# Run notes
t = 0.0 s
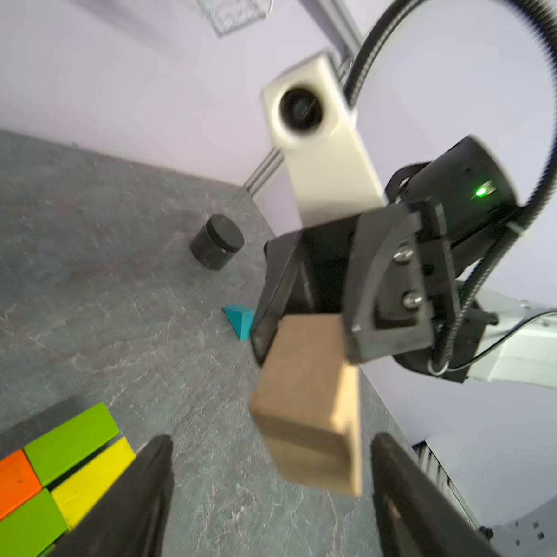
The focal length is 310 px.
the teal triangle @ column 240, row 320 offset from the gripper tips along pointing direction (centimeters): 33
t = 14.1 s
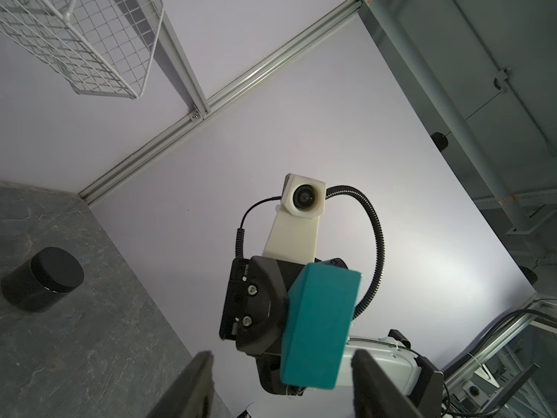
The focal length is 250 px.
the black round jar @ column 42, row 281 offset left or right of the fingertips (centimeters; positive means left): +32
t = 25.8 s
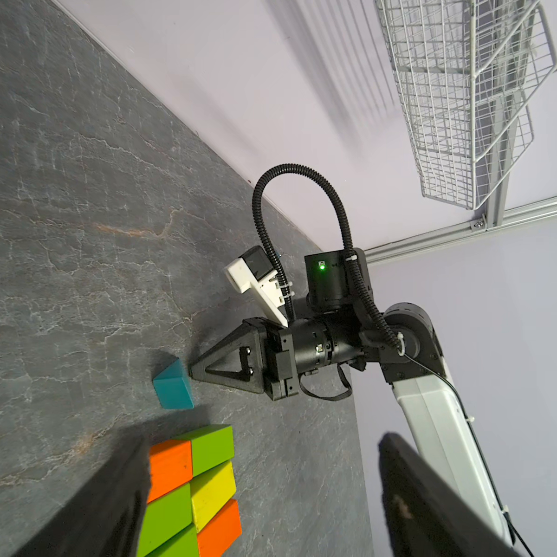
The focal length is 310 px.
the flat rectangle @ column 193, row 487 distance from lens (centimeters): 27
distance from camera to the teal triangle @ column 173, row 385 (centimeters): 29
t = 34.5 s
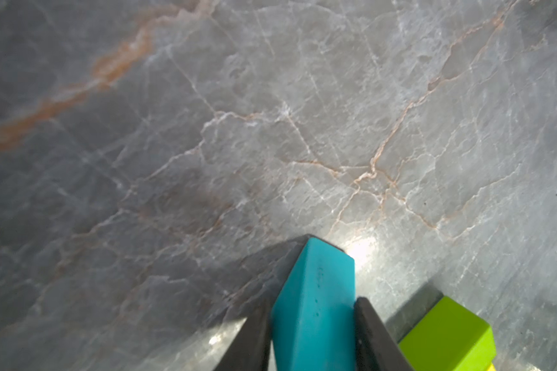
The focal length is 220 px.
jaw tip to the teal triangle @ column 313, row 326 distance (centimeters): 2
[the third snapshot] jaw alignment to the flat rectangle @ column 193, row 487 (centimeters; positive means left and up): (+6, -19)
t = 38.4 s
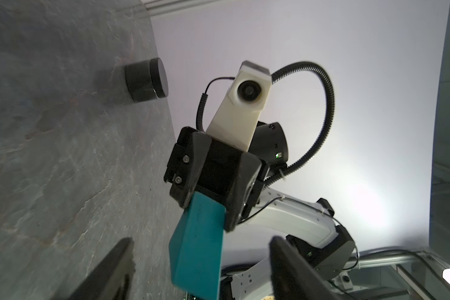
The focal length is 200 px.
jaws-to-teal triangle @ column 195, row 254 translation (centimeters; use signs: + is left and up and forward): (+0, -2, +1)
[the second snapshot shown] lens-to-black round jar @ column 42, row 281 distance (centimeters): 34
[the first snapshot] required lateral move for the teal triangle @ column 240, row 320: left
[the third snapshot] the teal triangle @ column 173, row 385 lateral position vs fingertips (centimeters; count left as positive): +8
